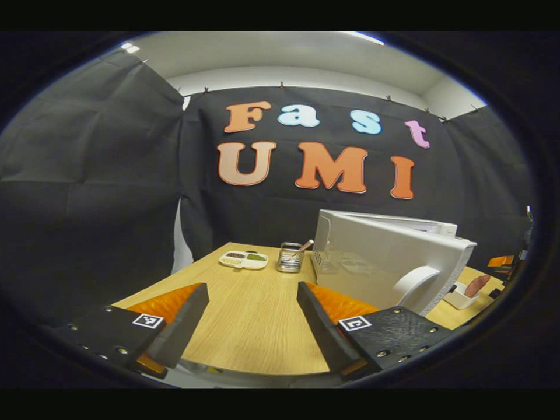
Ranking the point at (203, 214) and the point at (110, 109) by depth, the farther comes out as the point at (203, 214).
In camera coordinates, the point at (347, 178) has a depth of 90.1 cm.
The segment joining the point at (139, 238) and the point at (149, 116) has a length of 80.7 cm.
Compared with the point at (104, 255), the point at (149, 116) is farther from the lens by 23.2 cm.
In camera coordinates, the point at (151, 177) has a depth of 84.0 cm.
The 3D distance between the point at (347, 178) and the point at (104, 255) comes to 124.2 cm.
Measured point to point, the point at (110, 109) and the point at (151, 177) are 50.9 cm apart.
